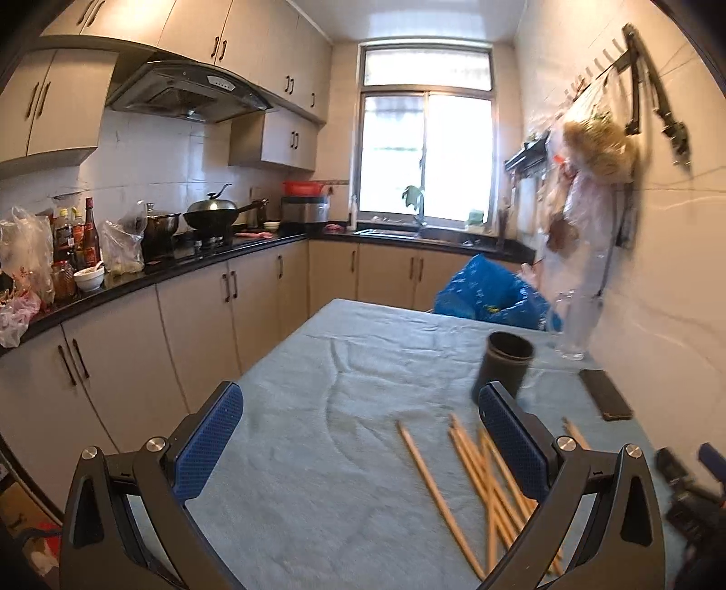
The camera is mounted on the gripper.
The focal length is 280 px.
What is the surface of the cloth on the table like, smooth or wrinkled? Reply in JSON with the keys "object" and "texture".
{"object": "table cloth", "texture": "wrinkled"}

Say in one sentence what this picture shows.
A two-jawed gripper is held over a cloth-covered table in a kitchen, with thin wooden sticks and a dark cup on the table.

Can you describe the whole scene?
This is a kitchen with pale cabinets, a dark countertop along the left and back, and a bright window at the far end. Pans, bottles and plastic bags sit on the counter, and more bags hang on the right wall. In front is a table covered with a blue-grey cloth, holding wooden sticks, a dark cup, a clear pitcher and a dark flat object like a phone.

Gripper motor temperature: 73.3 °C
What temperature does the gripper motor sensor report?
The gripper motor temperature is 73.3 °C.

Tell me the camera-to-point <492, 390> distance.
9.8 cm

